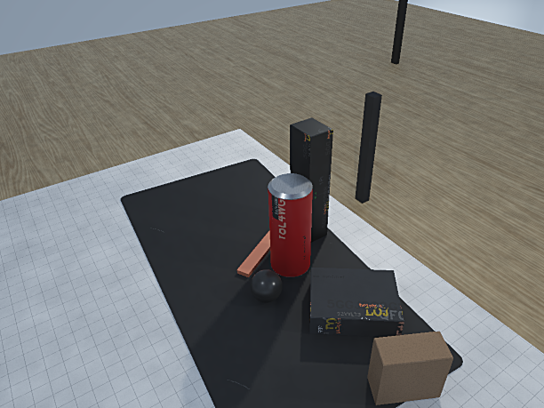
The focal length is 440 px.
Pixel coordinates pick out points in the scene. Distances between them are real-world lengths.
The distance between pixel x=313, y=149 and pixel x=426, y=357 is 27cm.
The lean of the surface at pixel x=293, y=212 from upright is 0 deg.
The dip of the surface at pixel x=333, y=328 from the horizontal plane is 90 deg.
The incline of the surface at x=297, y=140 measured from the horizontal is 90 deg.
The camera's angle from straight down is 54 deg.
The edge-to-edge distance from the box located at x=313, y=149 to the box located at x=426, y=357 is 22cm.
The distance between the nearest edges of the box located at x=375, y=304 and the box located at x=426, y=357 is 4cm.
